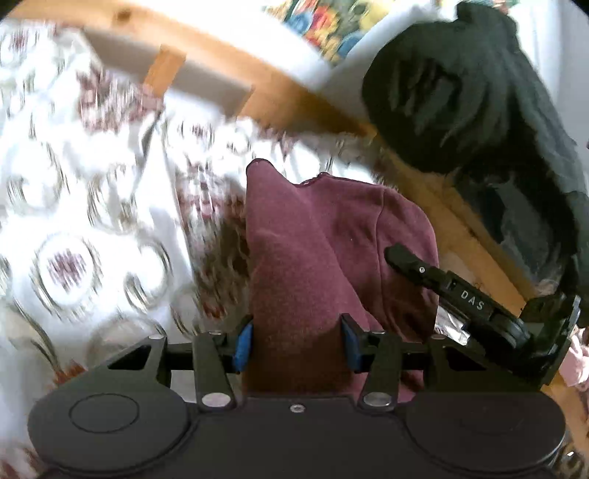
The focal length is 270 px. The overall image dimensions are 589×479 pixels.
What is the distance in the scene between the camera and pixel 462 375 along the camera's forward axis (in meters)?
0.064

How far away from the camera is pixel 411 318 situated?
0.212 metres

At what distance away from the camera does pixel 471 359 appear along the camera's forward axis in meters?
0.074

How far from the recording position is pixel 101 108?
0.262 m

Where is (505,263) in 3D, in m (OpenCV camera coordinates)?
(0.408, 0.022, 0.425)

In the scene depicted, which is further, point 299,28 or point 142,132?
point 299,28

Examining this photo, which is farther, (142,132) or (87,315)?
(142,132)

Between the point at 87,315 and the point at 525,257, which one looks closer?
the point at 87,315

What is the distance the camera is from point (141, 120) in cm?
30.1

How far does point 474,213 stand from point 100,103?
0.681 meters

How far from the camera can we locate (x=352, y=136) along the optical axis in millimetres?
513

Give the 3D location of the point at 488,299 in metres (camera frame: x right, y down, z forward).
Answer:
(0.145, 0.035, 0.169)

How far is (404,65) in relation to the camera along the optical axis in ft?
0.988

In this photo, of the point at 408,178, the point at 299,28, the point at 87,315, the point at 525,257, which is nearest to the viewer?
the point at 87,315

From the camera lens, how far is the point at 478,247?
482 mm

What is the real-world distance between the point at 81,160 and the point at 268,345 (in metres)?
0.278

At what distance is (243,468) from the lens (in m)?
0.038

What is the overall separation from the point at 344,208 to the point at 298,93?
352 mm

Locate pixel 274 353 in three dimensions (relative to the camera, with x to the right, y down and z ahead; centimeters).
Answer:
(-1.1, 5.1, 13.2)

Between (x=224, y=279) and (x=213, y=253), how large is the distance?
2.9 centimetres

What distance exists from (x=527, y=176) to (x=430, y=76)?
25.9 cm

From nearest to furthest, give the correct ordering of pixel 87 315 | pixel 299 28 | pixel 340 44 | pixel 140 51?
pixel 87 315, pixel 140 51, pixel 299 28, pixel 340 44

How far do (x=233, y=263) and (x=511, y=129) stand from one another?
1.522ft
